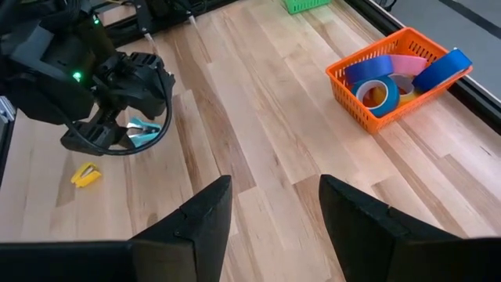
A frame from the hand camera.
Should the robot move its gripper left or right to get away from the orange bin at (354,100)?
left
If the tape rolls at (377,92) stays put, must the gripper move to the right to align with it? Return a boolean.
true
